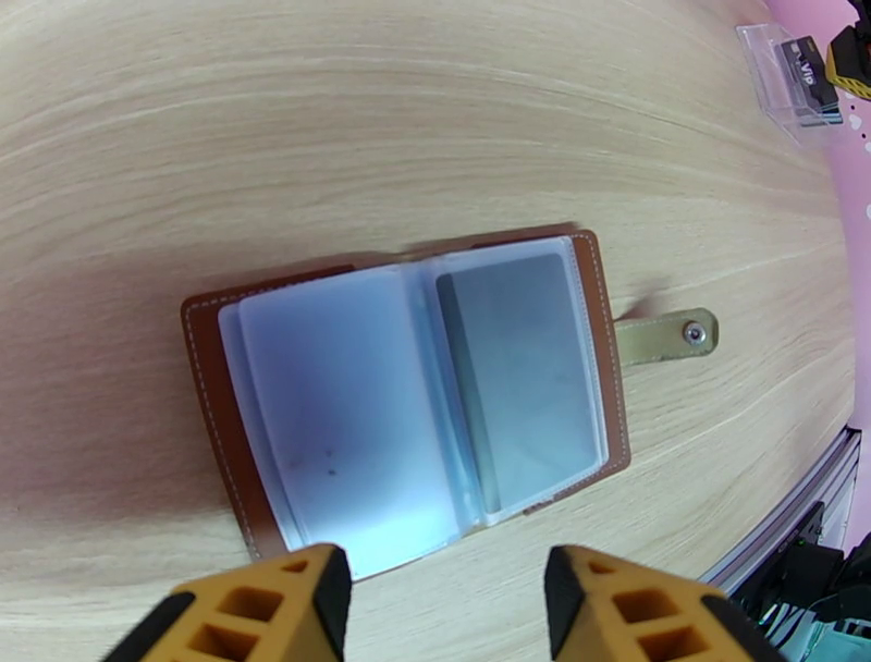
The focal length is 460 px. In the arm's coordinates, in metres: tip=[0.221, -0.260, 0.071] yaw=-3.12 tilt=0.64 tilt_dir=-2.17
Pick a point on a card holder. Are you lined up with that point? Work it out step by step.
Card holder: pixel (397, 407)
Where the gripper would land if it went straight down: (377, 497)
Error right in the picture ≈ 0.007 m
Error up in the picture ≈ 0.030 m
Picture right, in the arm's axes = (cos(yaw), sin(yaw)) = (cos(-3.12), sin(-3.12)) = (-1.000, -0.022)
Picture up, in the arm's axes = (-sin(yaw), cos(yaw)) = (0.022, -1.000)
Move = error right × picture right + error up × picture up = 0.007 × (-1.000, -0.022) + 0.030 × (0.022, -1.000) = (-0.006, -0.030) m
Goal = tip + move = (0.221, -0.260) + (-0.006, -0.030) = (0.215, -0.290) m
Distance to move = √((-0.006)² + (-0.030)²) = 0.031 m
Lined up (within 0.02 m)? 0.031 ≥ 0.02, so no
